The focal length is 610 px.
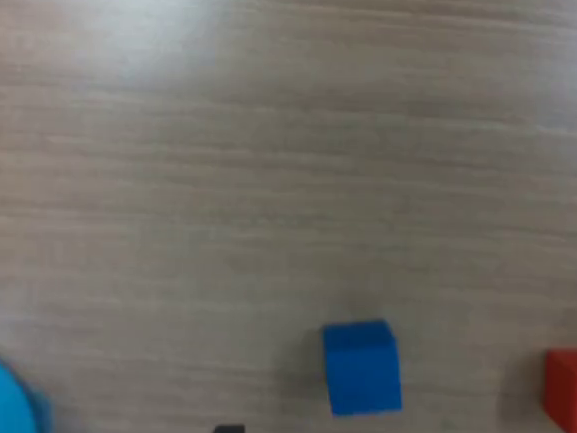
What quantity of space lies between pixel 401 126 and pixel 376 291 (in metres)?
0.065

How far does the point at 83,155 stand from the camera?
0.768ft

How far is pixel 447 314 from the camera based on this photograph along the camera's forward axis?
9.54 inches

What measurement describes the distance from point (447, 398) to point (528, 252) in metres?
0.067

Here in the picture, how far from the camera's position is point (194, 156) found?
0.769 ft

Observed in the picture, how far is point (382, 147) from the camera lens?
234mm

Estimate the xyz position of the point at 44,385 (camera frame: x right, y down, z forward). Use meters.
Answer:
(-0.096, 0.067, 0.244)

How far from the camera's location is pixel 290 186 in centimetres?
23.6

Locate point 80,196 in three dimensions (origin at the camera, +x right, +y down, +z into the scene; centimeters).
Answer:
(-7.9, -0.8, 23.6)

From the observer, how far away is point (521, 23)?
0.750 ft

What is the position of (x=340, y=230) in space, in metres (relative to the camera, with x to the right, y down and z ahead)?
(0.020, 0.005, 0.238)

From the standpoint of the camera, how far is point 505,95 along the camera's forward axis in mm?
232

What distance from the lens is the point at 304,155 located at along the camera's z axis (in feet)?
0.769

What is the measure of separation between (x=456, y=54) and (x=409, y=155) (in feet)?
0.133

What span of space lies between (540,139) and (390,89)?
0.060 meters

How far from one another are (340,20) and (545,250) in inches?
4.67

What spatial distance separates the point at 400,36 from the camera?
22.9 cm

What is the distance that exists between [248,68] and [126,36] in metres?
0.046
